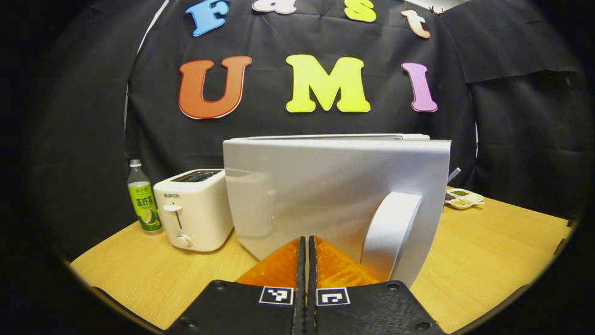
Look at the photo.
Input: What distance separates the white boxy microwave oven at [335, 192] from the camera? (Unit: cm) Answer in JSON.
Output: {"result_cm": 15.6}
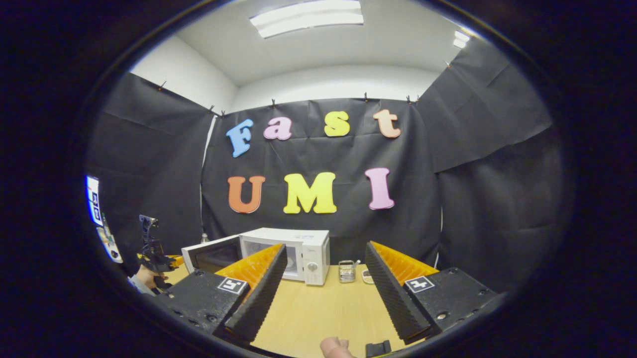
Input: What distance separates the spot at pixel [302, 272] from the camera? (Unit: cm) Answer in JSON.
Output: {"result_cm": 58.4}
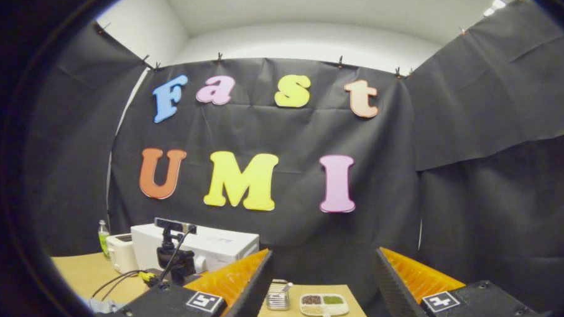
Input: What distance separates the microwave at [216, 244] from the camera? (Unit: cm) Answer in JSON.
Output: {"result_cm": 53.9}
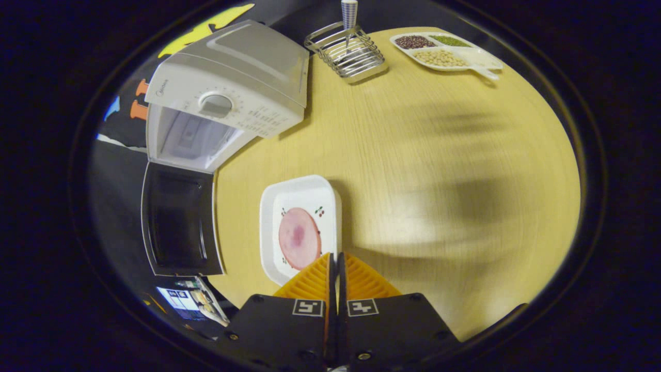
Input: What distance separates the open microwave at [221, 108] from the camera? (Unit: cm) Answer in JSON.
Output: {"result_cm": 13.8}
